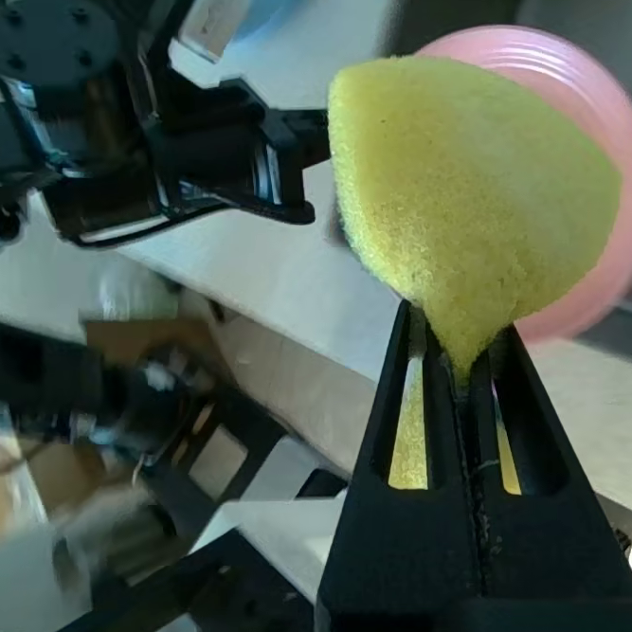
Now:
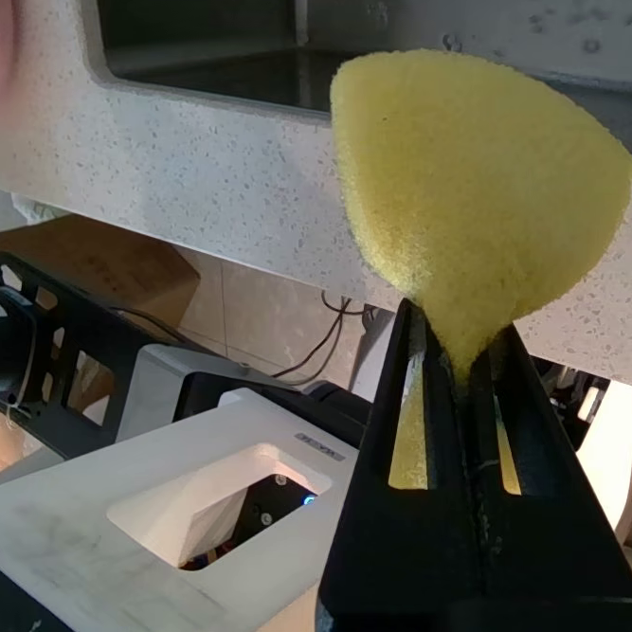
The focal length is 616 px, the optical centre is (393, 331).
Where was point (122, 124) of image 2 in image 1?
[339, 273]
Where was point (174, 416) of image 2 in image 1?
[293, 500]
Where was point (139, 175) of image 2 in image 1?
[338, 310]
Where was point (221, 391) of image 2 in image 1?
[336, 488]
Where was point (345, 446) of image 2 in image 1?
hidden
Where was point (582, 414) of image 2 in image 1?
hidden
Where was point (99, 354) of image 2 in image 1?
[239, 436]
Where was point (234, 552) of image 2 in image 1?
hidden
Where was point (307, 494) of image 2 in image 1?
hidden
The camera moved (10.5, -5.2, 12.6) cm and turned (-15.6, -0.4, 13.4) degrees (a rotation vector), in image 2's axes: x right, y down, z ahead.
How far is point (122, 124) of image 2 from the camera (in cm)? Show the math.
Same point in image 1: (339, 273)
Lens distortion: small
Corrected for the turn = (339, 273) rotated by (15.6, 0.4, -13.4) degrees = (307, 112)
Parallax in x = 307 - 122 = 185 px
Pixels from centre = 307 - 393 = -86 px
Depth = (focal length × move right - pixels from centre × move ahead) / parallax = (616 × 10.5 - (-86) × 12.6) / 185 = (6468 - (-1083.6)) / 185 = 7551.6 / 185 = 40.8 cm
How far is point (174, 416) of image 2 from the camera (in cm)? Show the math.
Same point in image 1: (293, 500)
Lens distortion: small
Corrected for the turn = (293, 500) rotated by (15.6, 0.4, -13.4) degrees = (322, 347)
Parallax in x = 322 - 174 = 148 px
Pixels from centre = 322 - 393 = -71 px
Depth = (focal length × move right - pixels from centre × move ahead) / parallax = (616 × 10.5 - (-71) × 12.6) / 148 = (6468 - (-894.6)) / 148 = 7362.6 / 148 = 49.7 cm
